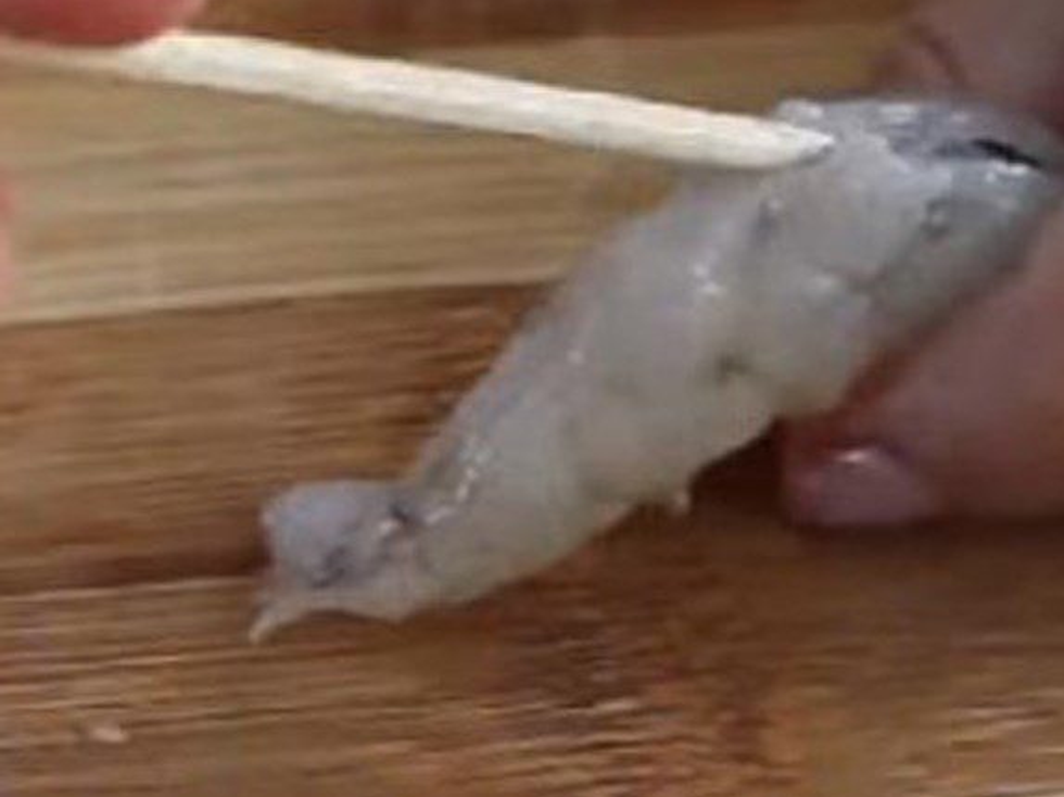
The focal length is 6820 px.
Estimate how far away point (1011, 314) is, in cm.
48.7
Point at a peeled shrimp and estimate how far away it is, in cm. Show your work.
Pixel: (677, 354)
Endpoints: (254, 627), (1033, 126)
Size in the image = sqrt((1033 - 254)^2 + (627 - 126)^2) = 926 px
Physical size: about 6.6 cm
Distance = focal length * physical size / size in the image = 6820 * 6.6 / 926 = 48.6 cm
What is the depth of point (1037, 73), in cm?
50.9
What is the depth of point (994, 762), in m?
0.47
